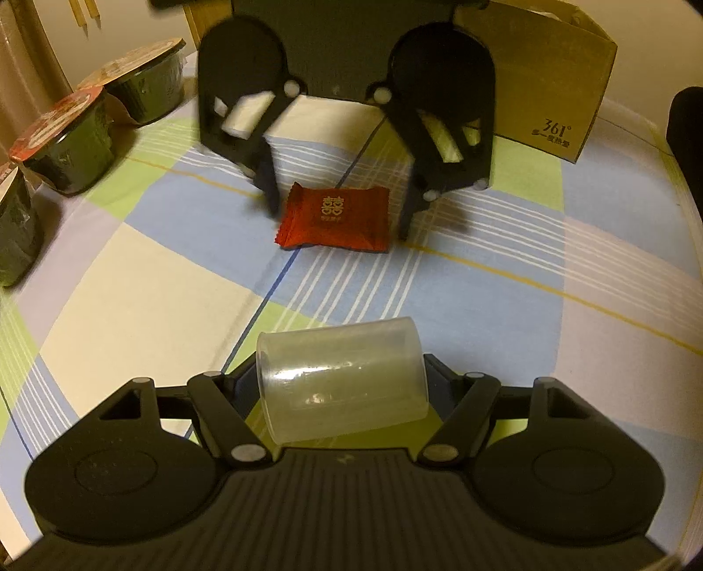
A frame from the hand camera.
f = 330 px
Determine whether the brown cardboard box at pixel (549, 88) must move left or right to become horizontally centred in the image.
=> Left.
Across the image, toward the red candy packet, which way does the brown cardboard box at pixel (549, 88) need to go? Left or right?
=> Left.
The checked cloth at pixel (132, 272) is the target. Which way does the red candy packet have to move in the image to reach it, right or left?
=> Left.
On screen, relative to the red candy packet, is the brown cardboard box at pixel (549, 88) up or down?
=> Up.
To land on the brown cardboard box at pixel (549, 88), should the checked cloth at pixel (132, 272) move up or down on screen?
=> Up.
